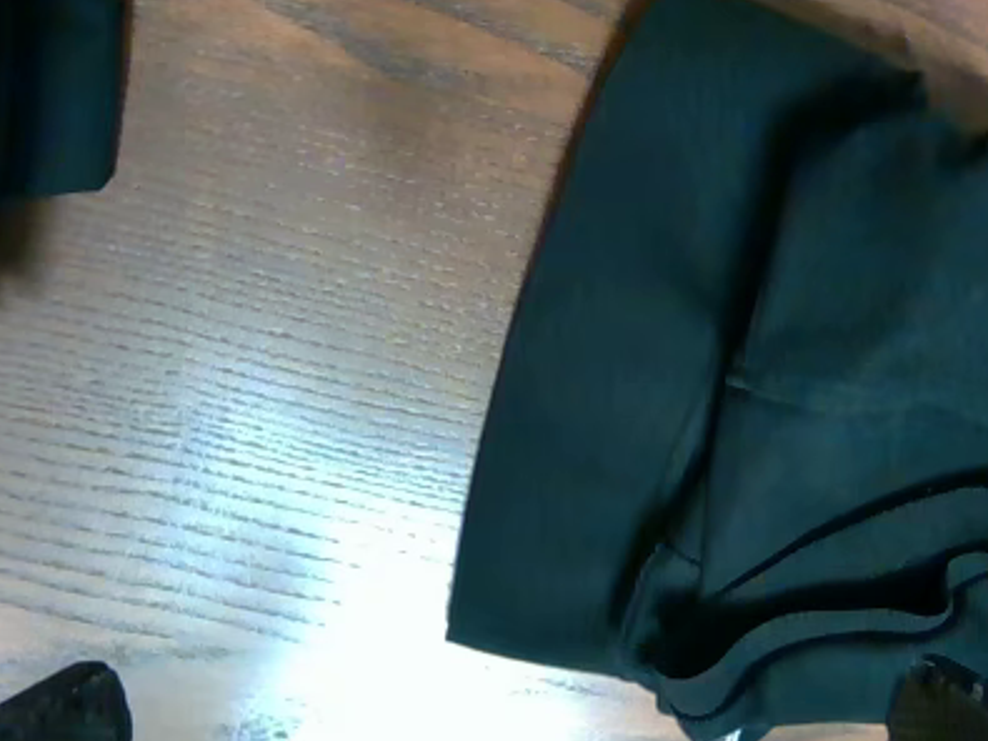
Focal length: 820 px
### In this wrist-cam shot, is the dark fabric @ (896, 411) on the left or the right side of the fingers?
Right.

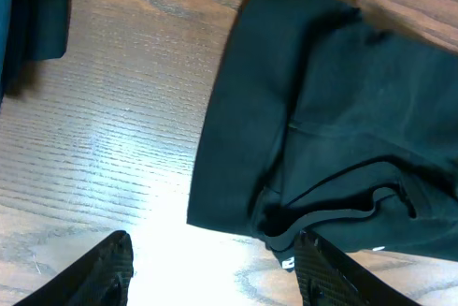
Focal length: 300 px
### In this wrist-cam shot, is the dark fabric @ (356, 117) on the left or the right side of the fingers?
Right.

